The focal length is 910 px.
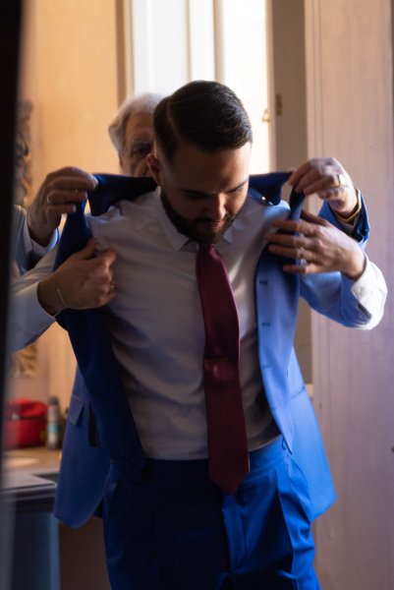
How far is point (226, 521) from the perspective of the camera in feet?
5.31

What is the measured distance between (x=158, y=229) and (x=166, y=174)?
0.13m

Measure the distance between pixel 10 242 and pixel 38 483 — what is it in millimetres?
2512

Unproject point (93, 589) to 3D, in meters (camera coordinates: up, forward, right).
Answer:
(-1.04, 3.23, -0.37)

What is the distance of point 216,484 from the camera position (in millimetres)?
1622

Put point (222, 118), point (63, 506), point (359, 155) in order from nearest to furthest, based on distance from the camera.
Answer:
point (222, 118) → point (63, 506) → point (359, 155)

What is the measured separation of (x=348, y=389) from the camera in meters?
2.50

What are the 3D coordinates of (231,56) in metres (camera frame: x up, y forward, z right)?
(1.08, 4.11, 0.16)

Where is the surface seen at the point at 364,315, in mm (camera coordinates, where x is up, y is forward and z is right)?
(-38, 1716, 315)

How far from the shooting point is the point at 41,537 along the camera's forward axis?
279 cm

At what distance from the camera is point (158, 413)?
1.67 m

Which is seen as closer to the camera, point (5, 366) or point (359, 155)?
point (5, 366)

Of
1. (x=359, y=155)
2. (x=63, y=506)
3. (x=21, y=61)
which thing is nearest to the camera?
(x=21, y=61)

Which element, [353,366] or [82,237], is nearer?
[82,237]

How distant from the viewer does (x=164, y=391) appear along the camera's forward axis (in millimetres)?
1668

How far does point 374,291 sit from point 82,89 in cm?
386

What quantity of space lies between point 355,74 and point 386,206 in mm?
403

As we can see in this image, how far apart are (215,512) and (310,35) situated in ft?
5.16

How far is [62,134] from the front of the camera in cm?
550

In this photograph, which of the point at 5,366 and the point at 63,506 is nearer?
the point at 5,366

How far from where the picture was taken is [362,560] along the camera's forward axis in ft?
8.09

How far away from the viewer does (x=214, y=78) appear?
13.6ft

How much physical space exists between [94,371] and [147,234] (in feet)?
0.94
